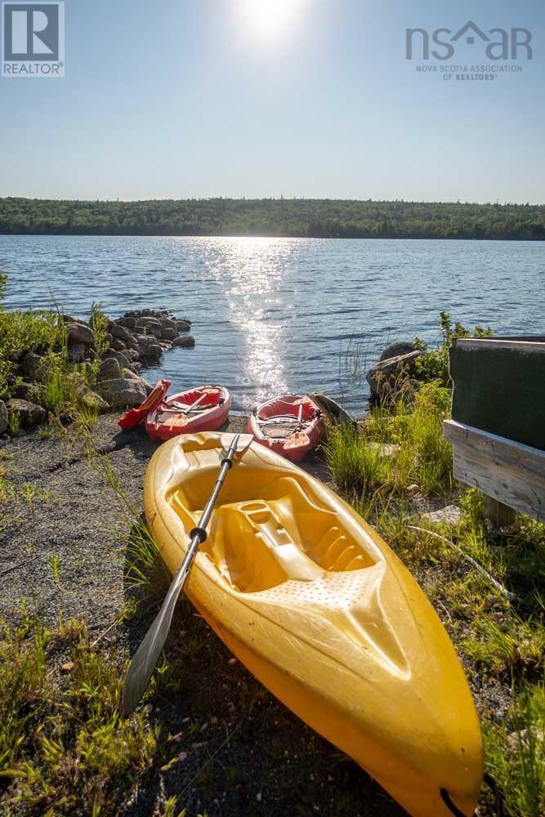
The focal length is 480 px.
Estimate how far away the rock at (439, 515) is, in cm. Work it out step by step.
Edges: (422, 515), (461, 518)
True size ≈ 27.2 cm
Apparent size = √((461 - 422)² + (518 - 515)²) = 39 px
Depth = focal length × true size / apparent size = 480 × 27.2 / 39 = 334.8 cm
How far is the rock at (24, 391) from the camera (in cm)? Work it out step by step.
Edges: (14, 388), (38, 395)
True size ≈ 30.5 cm
Apparent size = √((38 - 14)² + (395 - 388)²) = 25 px
Depth = focal length × true size / apparent size = 480 × 30.5 / 25 = 585.6 cm
